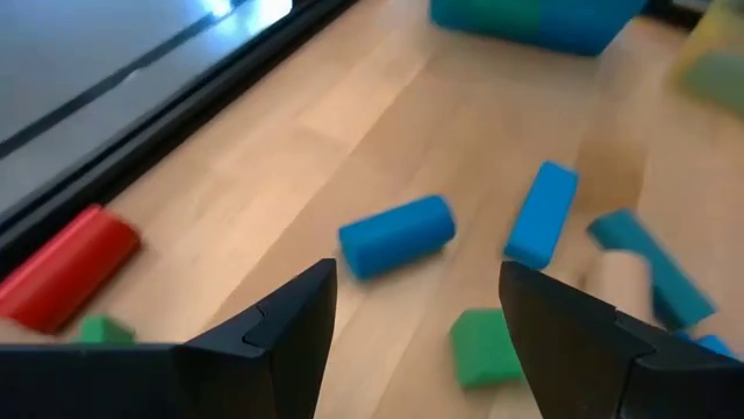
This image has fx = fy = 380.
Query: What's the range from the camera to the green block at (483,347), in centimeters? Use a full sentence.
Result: The z-distance from the camera to the green block at (483,347) is 16.6 centimeters.
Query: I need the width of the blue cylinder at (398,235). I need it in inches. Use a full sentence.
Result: The width across the blue cylinder at (398,235) works out to 1.2 inches.
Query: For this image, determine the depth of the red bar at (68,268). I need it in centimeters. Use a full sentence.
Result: In camera coordinates, the red bar at (68,268) has a depth of 17.6 centimeters.
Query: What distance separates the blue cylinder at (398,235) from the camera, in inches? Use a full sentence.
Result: The range from the camera to the blue cylinder at (398,235) is 7.7 inches.
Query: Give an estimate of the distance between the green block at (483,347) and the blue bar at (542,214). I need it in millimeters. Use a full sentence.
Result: The distance separating the green block at (483,347) and the blue bar at (542,214) is roughly 98 millimeters.
